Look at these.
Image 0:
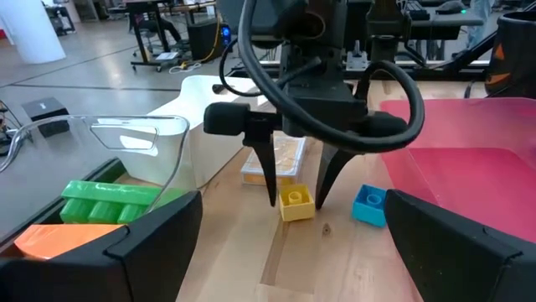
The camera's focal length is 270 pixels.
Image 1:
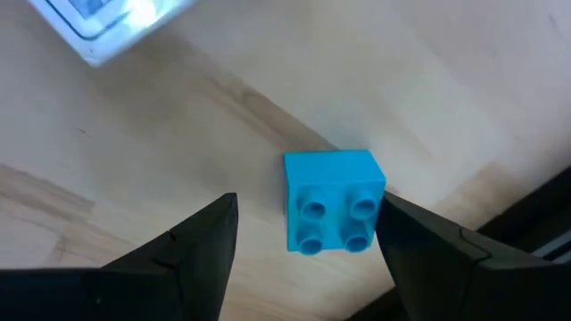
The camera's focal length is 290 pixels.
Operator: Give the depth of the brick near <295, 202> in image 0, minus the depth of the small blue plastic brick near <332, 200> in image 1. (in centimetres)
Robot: 16.5 centimeters
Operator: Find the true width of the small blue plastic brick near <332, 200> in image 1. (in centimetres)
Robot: Approx. 3.2 centimeters
